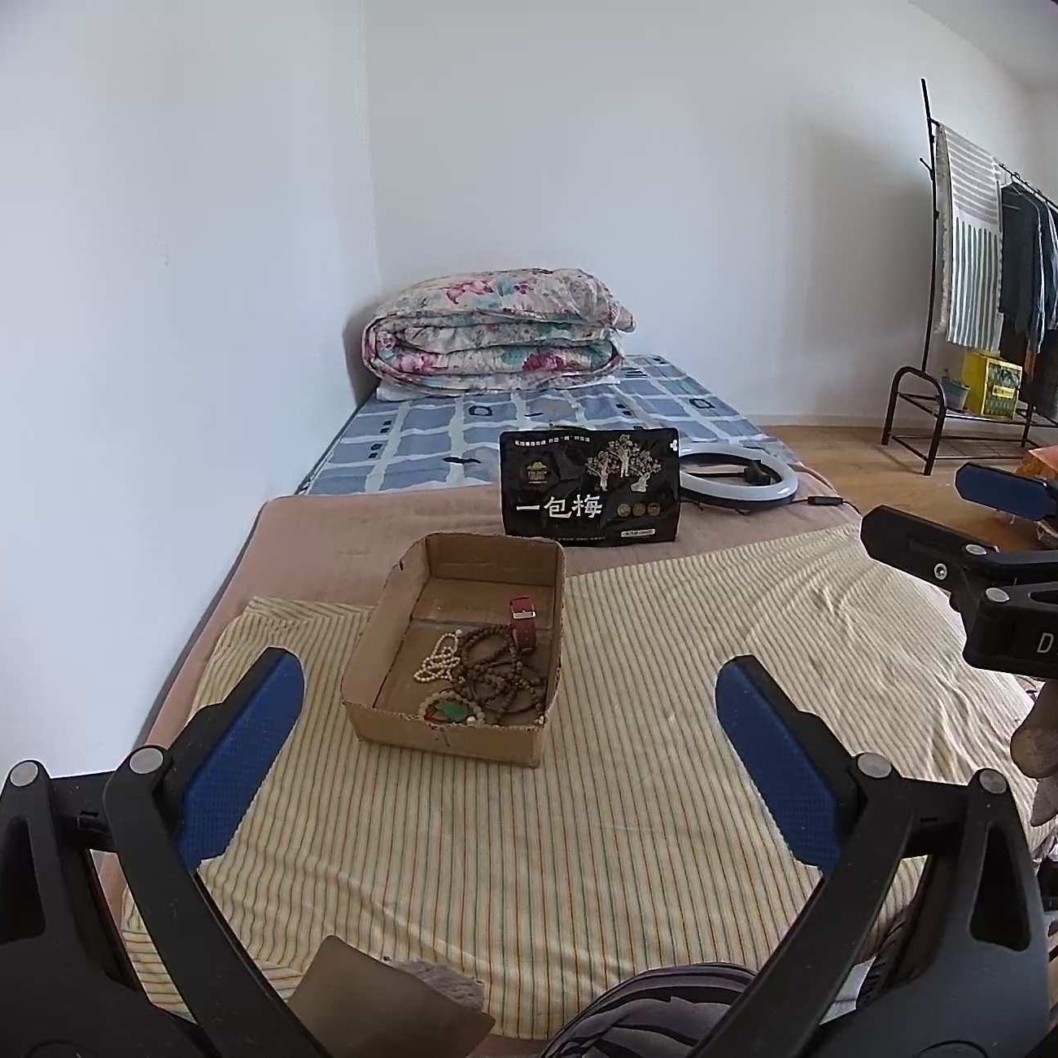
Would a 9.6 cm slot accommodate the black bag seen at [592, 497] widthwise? No.
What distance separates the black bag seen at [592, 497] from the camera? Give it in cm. 64.7 cm.
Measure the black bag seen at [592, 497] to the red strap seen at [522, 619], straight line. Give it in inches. 9.5 in.
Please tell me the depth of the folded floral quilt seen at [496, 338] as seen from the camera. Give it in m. 1.311 m.
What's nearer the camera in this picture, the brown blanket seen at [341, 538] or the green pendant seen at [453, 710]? The green pendant.
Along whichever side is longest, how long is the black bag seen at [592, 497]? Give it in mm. 236 mm.
